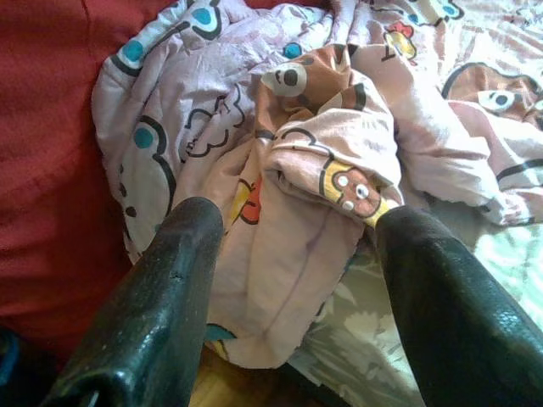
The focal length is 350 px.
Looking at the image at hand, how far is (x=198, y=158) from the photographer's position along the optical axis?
0.423m

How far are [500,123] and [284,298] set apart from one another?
1.240 ft

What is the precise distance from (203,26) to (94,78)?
0.496 ft

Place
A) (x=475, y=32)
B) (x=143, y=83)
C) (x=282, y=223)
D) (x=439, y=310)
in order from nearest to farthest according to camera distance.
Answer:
1. (x=439, y=310)
2. (x=282, y=223)
3. (x=143, y=83)
4. (x=475, y=32)

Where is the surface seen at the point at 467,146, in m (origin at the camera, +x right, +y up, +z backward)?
(0.213, 0.063, -0.373)

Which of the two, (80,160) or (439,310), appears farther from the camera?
(80,160)

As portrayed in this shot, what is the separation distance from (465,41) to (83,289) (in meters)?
0.828

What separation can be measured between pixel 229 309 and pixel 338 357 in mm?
144

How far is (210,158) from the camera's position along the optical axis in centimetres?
42.2

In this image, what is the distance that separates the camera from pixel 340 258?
38.2 centimetres

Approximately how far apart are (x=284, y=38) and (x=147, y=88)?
0.689ft

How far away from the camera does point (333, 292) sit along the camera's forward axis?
0.392 metres

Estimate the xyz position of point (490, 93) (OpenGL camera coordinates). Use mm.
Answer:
(352, 178, -551)

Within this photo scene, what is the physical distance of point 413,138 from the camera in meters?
0.377

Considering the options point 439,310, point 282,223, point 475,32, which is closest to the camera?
point 439,310

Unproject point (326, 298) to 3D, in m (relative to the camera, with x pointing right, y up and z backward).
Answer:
(0.059, -0.107, -0.387)

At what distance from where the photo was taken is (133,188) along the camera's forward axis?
0.467 meters

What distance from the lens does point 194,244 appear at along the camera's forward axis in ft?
0.242

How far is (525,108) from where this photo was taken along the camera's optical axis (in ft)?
1.748

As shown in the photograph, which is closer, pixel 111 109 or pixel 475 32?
pixel 111 109

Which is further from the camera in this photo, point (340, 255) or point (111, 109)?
point (111, 109)

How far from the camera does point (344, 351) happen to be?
399mm

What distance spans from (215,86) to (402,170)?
9.99 inches
